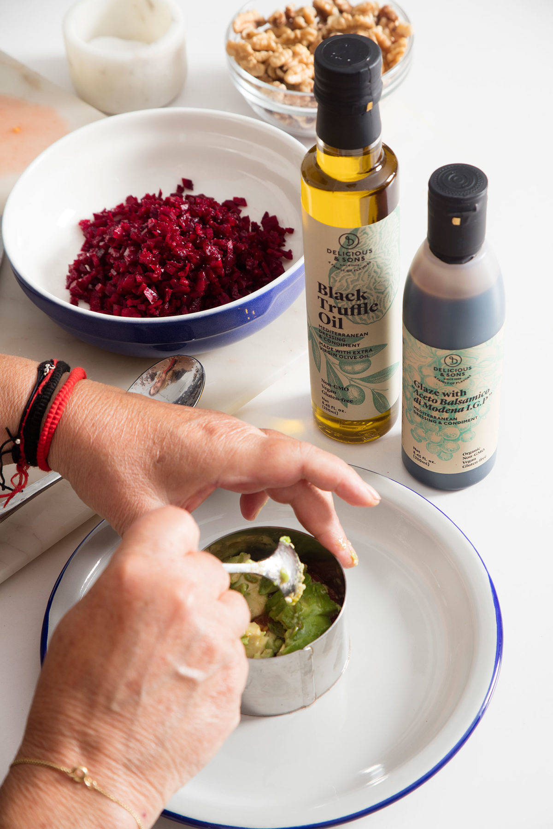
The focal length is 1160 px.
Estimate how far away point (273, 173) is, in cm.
85.3
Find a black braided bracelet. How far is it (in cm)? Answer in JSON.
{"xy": [40, 413], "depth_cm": 65.5}
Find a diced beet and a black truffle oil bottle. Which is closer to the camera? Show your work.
Diced beet: at (174, 254), depth ≈ 74.9 cm
Black truffle oil bottle: at (350, 247), depth ≈ 61.2 cm
Depths: 61.2 < 74.9
Answer: black truffle oil bottle
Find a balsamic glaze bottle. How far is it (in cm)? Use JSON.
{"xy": [454, 338], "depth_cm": 60.3}
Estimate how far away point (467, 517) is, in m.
0.69
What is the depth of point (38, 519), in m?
0.69
